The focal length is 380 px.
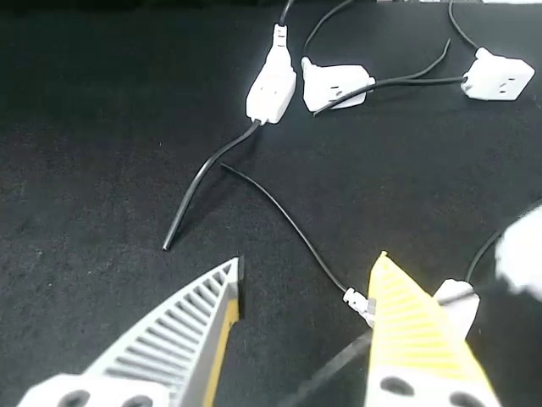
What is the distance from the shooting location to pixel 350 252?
0.24 meters

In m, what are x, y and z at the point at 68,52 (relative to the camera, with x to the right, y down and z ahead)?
(-0.175, -0.132, 0.349)

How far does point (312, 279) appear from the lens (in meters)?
0.23

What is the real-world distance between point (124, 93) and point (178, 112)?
51 mm

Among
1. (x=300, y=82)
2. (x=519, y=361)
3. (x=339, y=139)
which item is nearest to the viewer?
(x=519, y=361)

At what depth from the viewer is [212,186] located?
10.63 inches

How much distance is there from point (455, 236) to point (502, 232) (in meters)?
0.03

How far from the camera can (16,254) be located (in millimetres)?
239

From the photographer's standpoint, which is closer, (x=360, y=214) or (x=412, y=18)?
(x=360, y=214)

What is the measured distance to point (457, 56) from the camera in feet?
1.17

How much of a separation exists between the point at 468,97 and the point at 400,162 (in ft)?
0.33

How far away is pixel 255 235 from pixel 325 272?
50 millimetres

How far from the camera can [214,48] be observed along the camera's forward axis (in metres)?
0.36

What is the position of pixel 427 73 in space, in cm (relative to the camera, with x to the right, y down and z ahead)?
(14.6, -11.1, 34.3)

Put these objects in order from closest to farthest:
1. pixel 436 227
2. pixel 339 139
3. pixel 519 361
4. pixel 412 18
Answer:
1. pixel 519 361
2. pixel 436 227
3. pixel 339 139
4. pixel 412 18

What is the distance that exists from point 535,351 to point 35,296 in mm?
286

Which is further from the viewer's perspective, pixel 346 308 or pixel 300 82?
pixel 300 82

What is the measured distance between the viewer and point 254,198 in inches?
10.44

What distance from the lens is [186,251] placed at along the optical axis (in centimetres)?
24.2

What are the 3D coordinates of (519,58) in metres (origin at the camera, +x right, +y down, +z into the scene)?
(0.240, -0.131, 0.358)

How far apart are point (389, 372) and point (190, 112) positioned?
10.58 inches

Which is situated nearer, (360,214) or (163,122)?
(360,214)

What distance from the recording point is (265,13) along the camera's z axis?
0.39 metres
